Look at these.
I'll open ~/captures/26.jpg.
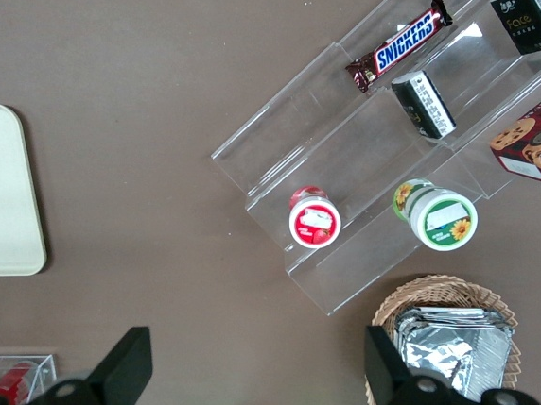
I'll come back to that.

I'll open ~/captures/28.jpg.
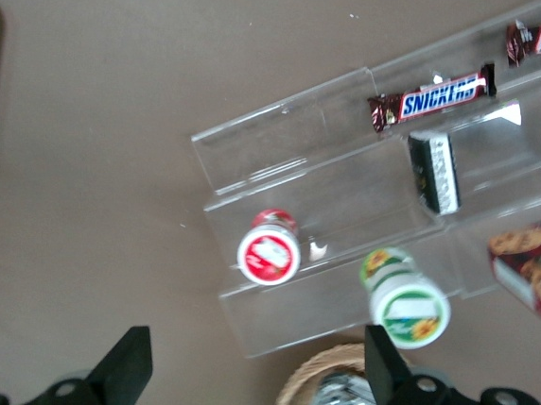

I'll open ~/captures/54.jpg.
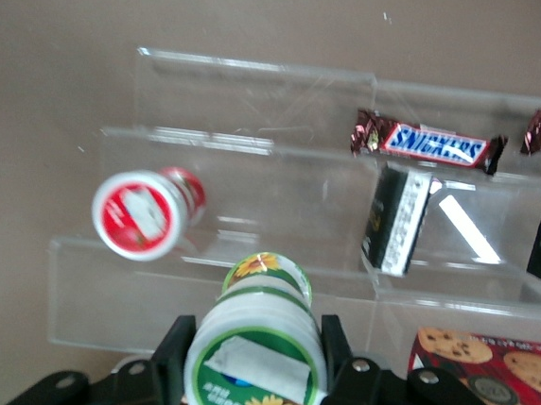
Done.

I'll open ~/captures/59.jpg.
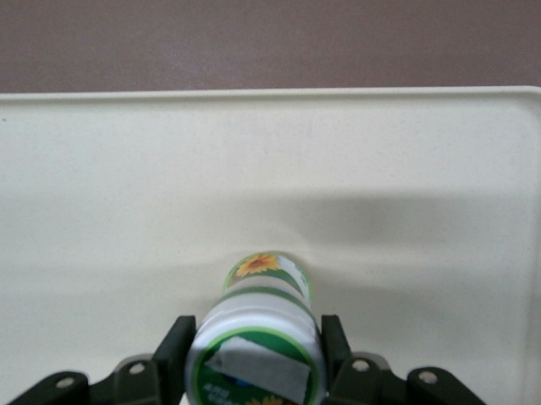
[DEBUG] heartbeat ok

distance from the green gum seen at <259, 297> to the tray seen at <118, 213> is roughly 124 millimeters
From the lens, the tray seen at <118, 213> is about 228 millimeters away.
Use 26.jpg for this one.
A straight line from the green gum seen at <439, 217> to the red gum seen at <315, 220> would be 124 millimeters long.
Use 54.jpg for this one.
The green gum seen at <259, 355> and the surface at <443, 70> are 356 millimeters apart.
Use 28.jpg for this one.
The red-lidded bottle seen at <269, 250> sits 330 millimeters from the camera.
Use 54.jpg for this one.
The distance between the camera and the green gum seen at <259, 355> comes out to 131 millimeters.
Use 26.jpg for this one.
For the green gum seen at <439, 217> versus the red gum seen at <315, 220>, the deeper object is the red gum.
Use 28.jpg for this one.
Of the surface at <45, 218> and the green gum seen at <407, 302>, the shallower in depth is the green gum seen at <407, 302>.
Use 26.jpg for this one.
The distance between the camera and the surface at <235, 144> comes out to 540 millimeters.
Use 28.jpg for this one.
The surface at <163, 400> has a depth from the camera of 582 millimeters.
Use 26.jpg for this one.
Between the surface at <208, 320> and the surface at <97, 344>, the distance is 198 millimeters.
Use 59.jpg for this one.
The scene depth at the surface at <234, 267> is 208 millimeters.
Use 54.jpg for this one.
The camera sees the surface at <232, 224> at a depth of 400 millimeters.
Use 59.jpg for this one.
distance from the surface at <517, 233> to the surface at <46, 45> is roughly 303 millimeters
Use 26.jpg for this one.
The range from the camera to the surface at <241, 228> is 571 millimeters.
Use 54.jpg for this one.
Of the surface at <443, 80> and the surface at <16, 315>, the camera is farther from the surface at <16, 315>.
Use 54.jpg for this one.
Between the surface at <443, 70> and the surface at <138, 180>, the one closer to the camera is the surface at <138, 180>.
